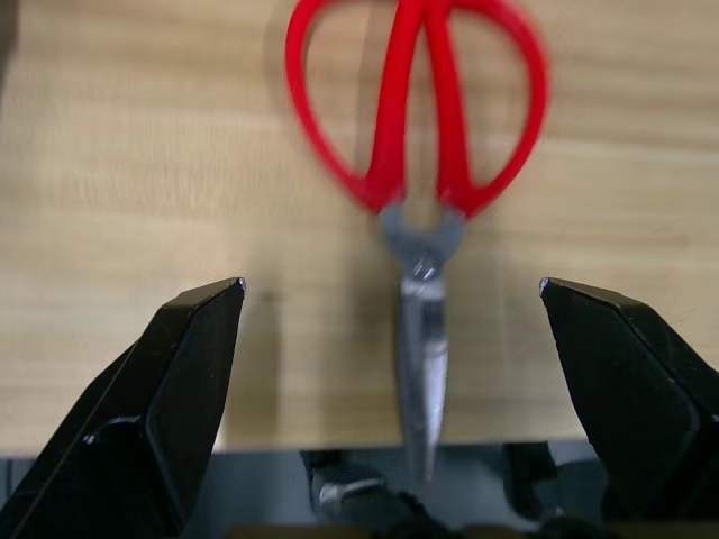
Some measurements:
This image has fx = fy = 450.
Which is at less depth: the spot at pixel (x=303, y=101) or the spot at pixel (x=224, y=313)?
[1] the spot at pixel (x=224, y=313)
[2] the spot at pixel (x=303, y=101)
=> [1]
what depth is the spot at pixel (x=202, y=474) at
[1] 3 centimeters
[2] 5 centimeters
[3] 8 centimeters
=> [3]
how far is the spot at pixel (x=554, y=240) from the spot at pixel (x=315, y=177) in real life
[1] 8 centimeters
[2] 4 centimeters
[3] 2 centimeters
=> [1]
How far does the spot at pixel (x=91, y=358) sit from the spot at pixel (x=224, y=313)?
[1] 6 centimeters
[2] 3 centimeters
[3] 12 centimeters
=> [1]
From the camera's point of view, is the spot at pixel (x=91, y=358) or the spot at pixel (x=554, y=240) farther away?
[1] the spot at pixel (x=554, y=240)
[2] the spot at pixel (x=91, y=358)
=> [1]
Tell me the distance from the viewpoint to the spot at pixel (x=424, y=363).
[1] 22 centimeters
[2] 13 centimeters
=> [2]
